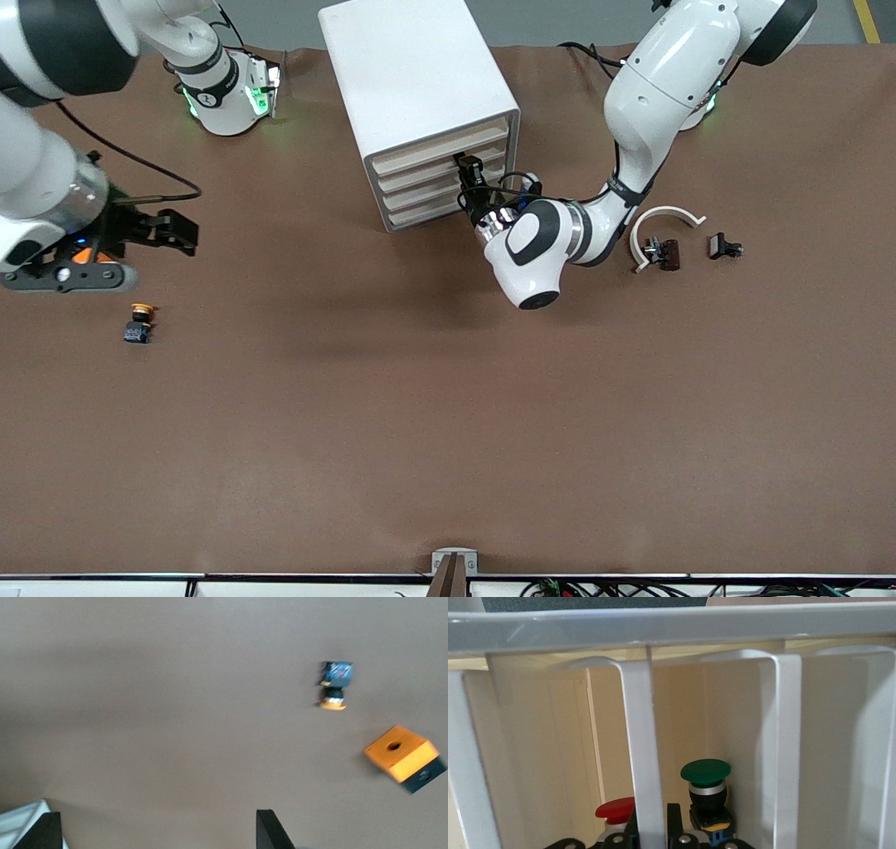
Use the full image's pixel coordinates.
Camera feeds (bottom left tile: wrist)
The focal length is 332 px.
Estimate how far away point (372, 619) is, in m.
0.533
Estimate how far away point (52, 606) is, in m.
0.517
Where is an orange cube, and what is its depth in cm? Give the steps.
Position in the image: (403, 752)
Opposite edges: (387, 773), (429, 740)
Size in pixels = √((429 - 387)² + (773 - 740)²) = 53 px
Real size ≈ 8.0 cm
Distance from the camera = focal length × real size / size in pixels = 332 × 8.0 / 53 = 50.1 cm
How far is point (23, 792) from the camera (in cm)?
59.3
